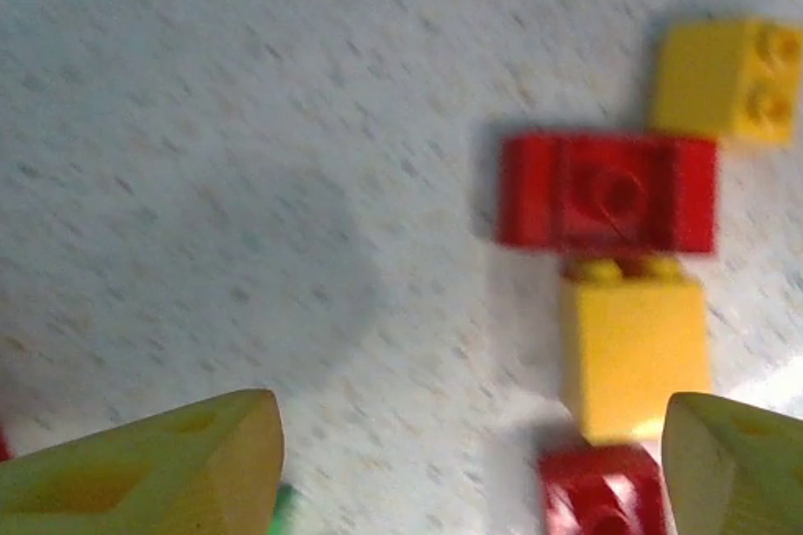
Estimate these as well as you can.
[request] To head to the red lego @ 608,193, should the yellow lego @ 634,354 move down or up in the image?
A) up
B) down
[reply] A
[request] Horizontal centring check: should the red lego @ 608,193 move left or right, with the camera held still?
A) left
B) right
[reply] A
[request] is the yellow lego @ 634,354 right of your jaws?
A) No
B) Yes
[reply] B
